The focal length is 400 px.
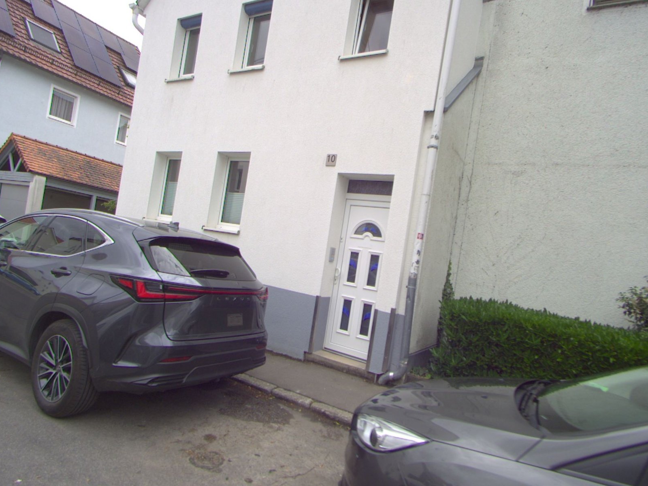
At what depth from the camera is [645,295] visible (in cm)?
405

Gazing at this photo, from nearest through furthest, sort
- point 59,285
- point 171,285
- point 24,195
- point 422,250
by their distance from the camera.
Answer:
1. point 171,285
2. point 59,285
3. point 422,250
4. point 24,195

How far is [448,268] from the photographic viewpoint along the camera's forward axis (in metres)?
5.76

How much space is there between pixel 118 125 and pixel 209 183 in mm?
16741

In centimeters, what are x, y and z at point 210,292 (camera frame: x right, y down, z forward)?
(-92, 39, 328)

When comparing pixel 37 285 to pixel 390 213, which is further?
pixel 390 213

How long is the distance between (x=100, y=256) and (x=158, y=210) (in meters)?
4.62

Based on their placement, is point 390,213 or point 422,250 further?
point 390,213

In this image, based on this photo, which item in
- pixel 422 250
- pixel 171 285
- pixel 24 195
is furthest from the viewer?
pixel 24 195

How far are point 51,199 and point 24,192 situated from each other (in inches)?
110

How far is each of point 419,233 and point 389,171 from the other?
879 millimetres

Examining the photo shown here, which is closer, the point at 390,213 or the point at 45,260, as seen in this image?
the point at 45,260

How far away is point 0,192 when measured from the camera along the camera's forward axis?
562 inches

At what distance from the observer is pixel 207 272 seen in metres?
3.42

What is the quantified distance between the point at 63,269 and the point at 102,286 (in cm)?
45

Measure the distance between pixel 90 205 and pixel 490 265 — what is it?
17.0 metres

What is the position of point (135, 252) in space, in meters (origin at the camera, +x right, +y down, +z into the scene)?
(-1.51, 0.07, 3.24)

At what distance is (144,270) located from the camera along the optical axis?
315cm

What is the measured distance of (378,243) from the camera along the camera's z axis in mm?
5396

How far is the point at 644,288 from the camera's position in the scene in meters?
4.65

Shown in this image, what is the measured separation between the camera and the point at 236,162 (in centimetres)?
686

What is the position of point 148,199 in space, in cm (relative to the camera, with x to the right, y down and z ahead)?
(-330, -79, 765)

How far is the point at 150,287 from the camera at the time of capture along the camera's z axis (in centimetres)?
305
